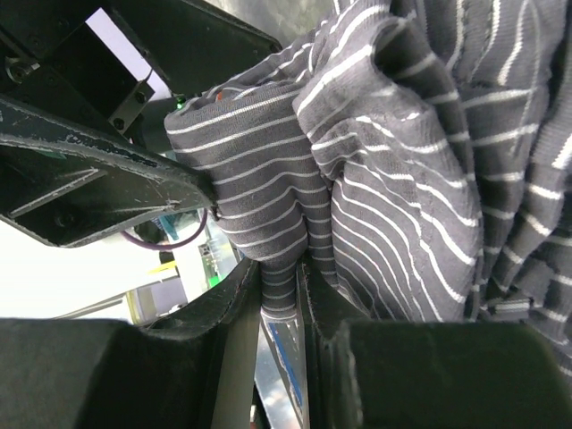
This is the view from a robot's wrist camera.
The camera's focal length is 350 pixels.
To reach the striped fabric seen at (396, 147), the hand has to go right.
